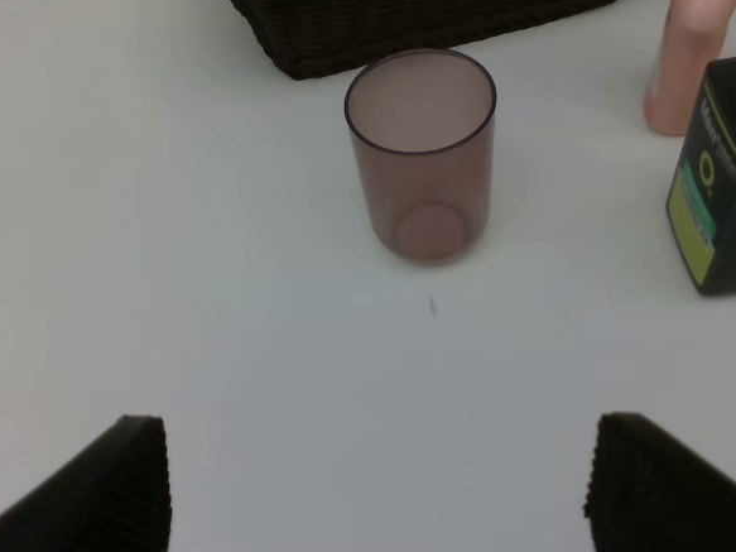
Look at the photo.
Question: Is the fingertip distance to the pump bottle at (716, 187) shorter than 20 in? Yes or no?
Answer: yes

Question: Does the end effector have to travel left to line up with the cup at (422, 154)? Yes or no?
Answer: no

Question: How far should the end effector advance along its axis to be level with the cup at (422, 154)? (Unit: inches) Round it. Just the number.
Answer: 8

